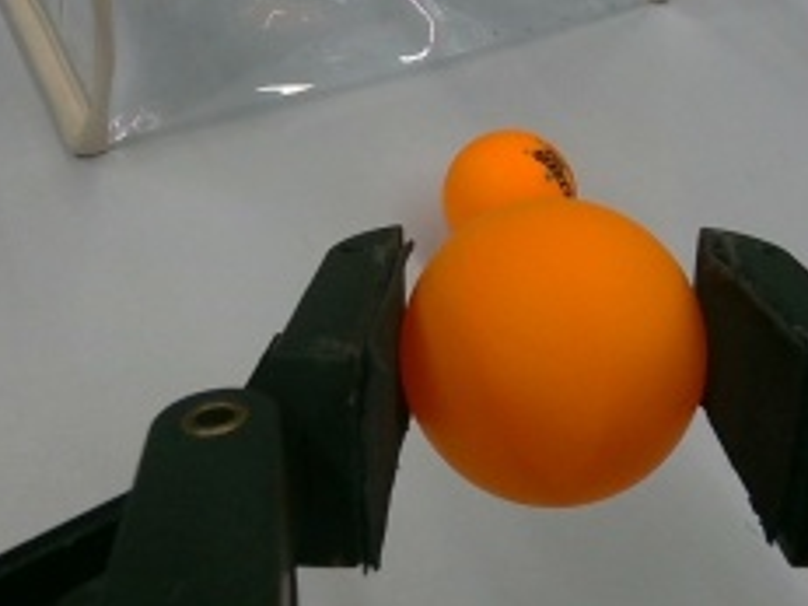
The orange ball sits 7.9 cm from the camera.
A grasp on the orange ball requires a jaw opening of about 3.5 cm.
